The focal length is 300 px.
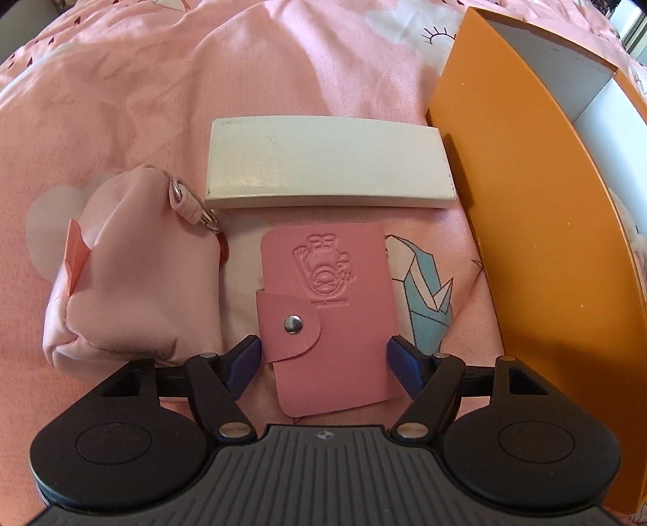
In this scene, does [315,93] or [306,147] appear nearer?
[306,147]

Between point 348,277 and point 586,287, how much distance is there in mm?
122

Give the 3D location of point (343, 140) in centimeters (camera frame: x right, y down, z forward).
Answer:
(1.0, -7.7, 16.3)

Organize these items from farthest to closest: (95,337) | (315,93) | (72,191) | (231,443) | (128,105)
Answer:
(315,93), (128,105), (72,191), (95,337), (231,443)

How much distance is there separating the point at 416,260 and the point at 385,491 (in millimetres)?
144

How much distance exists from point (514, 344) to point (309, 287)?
0.447 feet

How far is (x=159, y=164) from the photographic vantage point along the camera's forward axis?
0.539ft

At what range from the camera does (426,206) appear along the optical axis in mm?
172

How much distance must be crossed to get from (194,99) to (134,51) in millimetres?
95

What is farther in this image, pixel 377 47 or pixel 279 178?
pixel 377 47

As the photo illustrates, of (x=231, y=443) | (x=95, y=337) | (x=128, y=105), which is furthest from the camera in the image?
(x=128, y=105)

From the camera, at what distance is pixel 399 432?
6.1 cm

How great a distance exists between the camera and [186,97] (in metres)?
0.178

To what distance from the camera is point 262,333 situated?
14.1 centimetres

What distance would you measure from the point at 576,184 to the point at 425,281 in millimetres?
102

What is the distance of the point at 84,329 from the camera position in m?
0.076

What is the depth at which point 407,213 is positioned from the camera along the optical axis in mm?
177

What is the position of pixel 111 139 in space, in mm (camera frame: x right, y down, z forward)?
(-136, -85, 142)

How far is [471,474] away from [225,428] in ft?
0.177

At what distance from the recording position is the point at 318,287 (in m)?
0.149

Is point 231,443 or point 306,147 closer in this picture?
point 231,443

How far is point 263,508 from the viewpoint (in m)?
0.039

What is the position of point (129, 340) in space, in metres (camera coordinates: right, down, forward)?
(-0.068, 0.023, 0.087)
